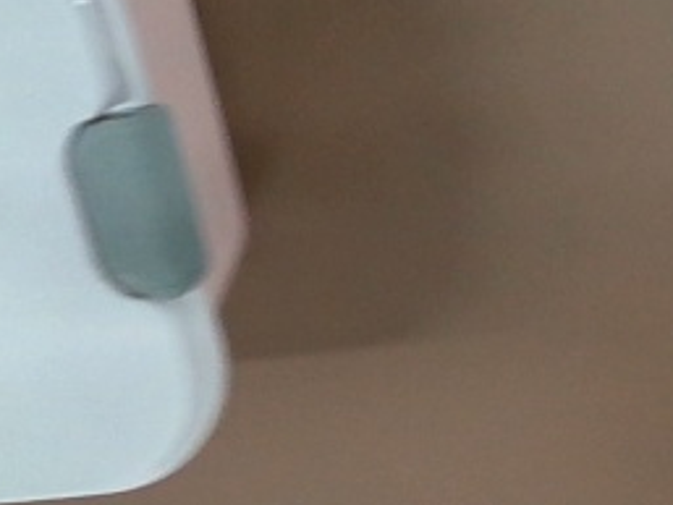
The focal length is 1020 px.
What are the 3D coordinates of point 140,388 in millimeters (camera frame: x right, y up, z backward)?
(-71, -49, -377)

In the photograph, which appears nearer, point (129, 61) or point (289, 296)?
point (129, 61)

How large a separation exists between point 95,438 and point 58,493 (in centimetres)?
3.5

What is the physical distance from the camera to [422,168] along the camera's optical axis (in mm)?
485

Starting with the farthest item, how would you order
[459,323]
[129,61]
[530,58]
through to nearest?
[459,323] → [530,58] → [129,61]

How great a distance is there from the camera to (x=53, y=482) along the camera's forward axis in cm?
40.8

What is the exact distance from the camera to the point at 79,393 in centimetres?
38.4

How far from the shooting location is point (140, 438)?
1.275 ft

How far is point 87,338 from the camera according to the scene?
372 millimetres

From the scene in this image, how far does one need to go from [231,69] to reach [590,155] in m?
0.173

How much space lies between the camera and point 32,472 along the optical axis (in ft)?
1.334

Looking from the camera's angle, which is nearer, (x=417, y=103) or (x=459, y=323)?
(x=417, y=103)

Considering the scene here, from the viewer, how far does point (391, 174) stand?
49.0 cm

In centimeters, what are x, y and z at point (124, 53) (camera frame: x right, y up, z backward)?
(-6.7, 6.4, -32.9)

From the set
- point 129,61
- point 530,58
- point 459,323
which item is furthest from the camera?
point 459,323

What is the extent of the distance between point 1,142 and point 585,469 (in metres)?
0.350

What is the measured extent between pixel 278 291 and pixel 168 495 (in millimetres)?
157

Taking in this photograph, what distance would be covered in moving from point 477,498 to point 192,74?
0.923 feet

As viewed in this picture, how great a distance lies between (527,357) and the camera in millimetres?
518

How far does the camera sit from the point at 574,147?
1.531ft

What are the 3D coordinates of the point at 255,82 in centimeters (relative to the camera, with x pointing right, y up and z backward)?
(-3.7, 8.0, -48.3)

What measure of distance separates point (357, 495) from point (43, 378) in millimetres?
245
